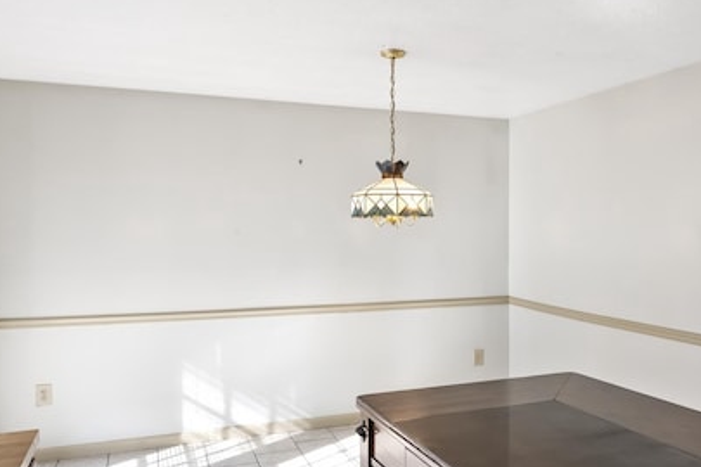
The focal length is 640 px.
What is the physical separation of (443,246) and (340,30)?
2465 millimetres

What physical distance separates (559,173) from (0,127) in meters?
3.59

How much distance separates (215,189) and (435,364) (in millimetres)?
2104

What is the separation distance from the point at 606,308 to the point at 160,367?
294cm

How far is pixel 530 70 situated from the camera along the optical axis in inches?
136

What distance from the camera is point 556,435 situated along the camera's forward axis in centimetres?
170

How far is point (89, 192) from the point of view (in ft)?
14.1

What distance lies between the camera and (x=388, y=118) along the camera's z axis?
4.82 m

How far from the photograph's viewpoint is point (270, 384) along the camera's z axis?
15.2 ft

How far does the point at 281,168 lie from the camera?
4613 mm

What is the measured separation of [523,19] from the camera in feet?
8.68

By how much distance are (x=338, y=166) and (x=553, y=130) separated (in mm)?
1580

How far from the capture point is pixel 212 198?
4.49 meters

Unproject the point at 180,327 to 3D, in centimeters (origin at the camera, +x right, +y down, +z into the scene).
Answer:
(-111, 63, 446)

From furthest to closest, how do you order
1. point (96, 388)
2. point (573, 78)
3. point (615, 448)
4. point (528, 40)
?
point (96, 388), point (573, 78), point (528, 40), point (615, 448)

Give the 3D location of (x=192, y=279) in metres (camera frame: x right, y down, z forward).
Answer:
(-1.04, 0.31, 4.48)

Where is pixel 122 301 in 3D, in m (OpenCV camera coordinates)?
(-1.45, 0.44, 4.37)

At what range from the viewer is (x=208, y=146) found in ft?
14.7

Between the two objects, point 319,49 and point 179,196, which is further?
point 179,196

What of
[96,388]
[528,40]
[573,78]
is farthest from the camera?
[96,388]

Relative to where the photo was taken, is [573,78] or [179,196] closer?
[573,78]

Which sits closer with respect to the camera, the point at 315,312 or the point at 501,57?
the point at 501,57

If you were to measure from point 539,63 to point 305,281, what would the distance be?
7.48 feet
